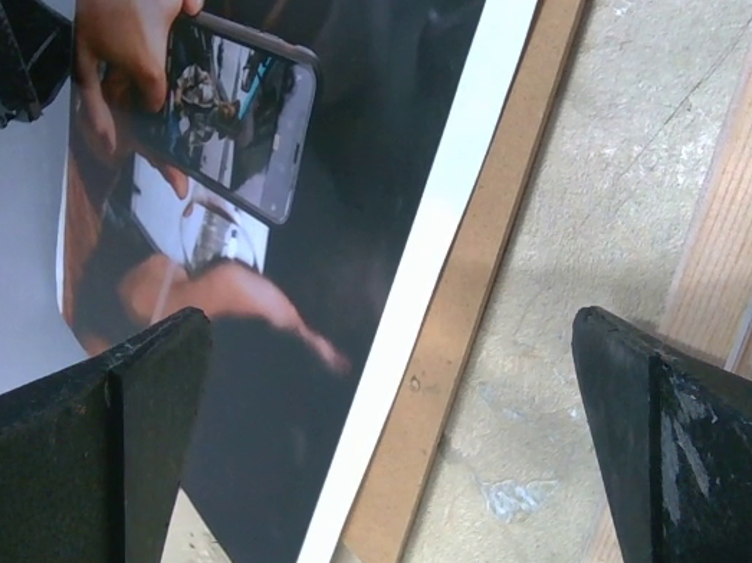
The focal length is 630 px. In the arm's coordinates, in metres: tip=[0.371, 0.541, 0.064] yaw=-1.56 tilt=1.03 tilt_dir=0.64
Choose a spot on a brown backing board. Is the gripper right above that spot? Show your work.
Brown backing board: pixel (393, 484)
Going straight down, the gripper lands at: (500, 295)
Error right in the image ≈ -0.046 m
Error up in the image ≈ -0.076 m
Image right, in the arm's axes = (cos(yaw), sin(yaw)) = (cos(-1.56), sin(-1.56)) = (0.011, -1.000)
Image up, in the arm's axes = (-sin(yaw), cos(yaw)) = (1.000, 0.011)
Move = error right × image right + error up × image up = -0.046 × (0.011, -1.000) + (-0.076) × (1.000, 0.011) = (-0.077, 0.045) m
New position = tip + move = (0.371, 0.541) + (-0.077, 0.045) = (0.294, 0.586) m
Length of the move = √((-0.077)² + 0.045²) = 0.089 m
Lined up (within 0.02 m)? 0.089 ≥ 0.02, so no
